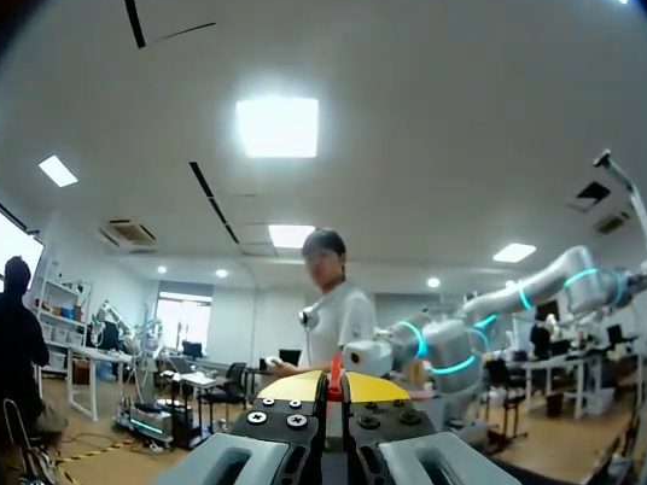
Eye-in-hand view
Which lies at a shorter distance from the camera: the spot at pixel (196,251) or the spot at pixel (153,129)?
The spot at pixel (153,129).
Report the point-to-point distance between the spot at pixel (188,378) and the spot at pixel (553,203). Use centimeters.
Around 448 centimetres, point to point.
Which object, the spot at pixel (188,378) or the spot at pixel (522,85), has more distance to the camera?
the spot at pixel (188,378)
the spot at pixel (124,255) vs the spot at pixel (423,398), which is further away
The spot at pixel (124,255) is deeper.
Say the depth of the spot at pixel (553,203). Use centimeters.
222 centimetres.
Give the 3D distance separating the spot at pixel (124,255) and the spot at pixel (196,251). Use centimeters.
About 159 centimetres apart.
